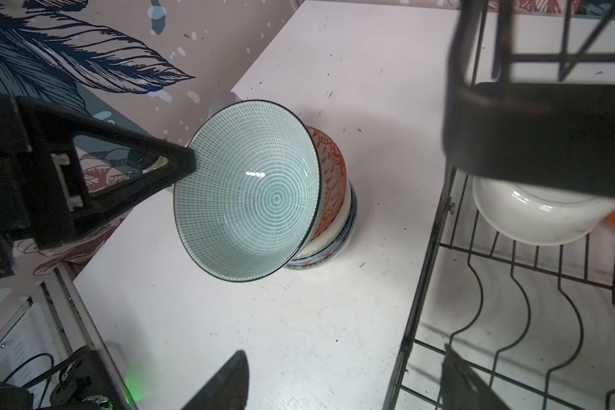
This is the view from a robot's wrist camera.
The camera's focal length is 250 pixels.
In the picture, would the teal bowl near (248, 201) be moved right or left to get to the white bowl near (539, 215)? Answer: right
Would a 0.2 m advance of the gripper leave its fingertips short of the spot where they're even with the white bowl near (539, 215)? Answer: nope
